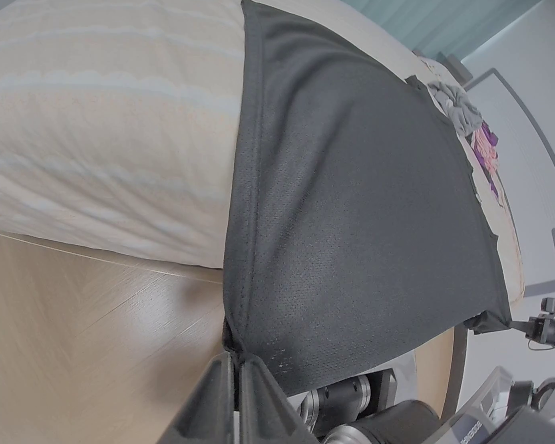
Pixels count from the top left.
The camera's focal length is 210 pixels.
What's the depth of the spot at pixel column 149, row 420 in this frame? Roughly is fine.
about 0.30 m

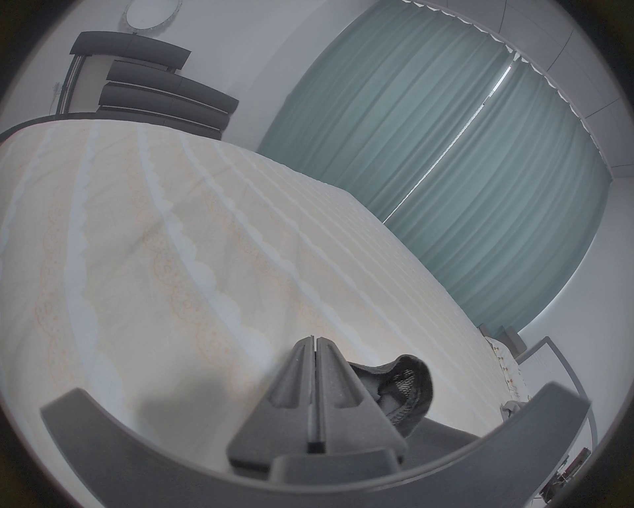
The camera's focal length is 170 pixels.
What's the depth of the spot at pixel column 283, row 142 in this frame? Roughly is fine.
about 1.66 m

